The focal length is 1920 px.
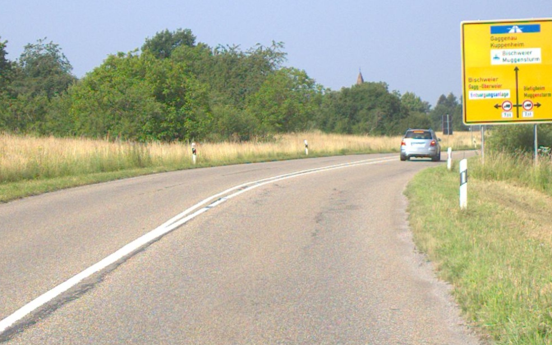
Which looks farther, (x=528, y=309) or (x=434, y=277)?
(x=434, y=277)

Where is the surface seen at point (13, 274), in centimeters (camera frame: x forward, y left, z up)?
(2058, 282, -109)

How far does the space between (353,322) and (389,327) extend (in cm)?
55

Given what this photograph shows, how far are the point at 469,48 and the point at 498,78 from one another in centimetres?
138

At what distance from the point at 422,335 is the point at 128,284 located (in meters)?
4.98

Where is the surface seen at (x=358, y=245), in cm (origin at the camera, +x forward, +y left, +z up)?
(2708, -115, -103)

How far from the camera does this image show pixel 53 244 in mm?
25646

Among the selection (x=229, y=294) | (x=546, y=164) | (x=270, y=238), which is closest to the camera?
(x=229, y=294)

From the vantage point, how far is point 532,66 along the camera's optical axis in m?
63.8

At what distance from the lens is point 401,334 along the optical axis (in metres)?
15.5

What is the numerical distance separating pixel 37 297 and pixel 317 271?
4.99 meters

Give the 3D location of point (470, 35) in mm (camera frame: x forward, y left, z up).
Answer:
(64089, -6474, 4513)

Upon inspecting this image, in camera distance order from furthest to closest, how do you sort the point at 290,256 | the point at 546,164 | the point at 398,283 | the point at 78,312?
the point at 546,164
the point at 290,256
the point at 398,283
the point at 78,312

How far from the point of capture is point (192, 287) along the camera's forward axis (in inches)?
770

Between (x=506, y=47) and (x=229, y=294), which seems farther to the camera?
(x=506, y=47)

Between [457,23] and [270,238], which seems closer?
[270,238]

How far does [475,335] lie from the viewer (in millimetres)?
15509

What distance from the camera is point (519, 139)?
220 feet

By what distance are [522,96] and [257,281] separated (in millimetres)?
44581

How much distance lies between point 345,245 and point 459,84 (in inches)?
1487

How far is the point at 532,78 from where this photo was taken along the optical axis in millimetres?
63836

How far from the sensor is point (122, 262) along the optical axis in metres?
22.6

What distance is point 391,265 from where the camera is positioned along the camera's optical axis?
23109 millimetres
